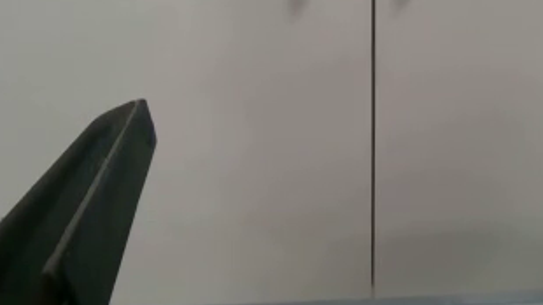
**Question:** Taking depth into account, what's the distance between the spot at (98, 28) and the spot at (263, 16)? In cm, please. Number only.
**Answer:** 14.5

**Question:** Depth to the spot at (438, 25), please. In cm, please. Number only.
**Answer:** 48.9

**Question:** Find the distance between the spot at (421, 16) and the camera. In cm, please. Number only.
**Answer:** 48.4

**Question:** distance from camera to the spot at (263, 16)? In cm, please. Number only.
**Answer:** 49.3

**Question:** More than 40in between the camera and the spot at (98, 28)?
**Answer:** no

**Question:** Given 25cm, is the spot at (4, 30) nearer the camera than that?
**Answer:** no

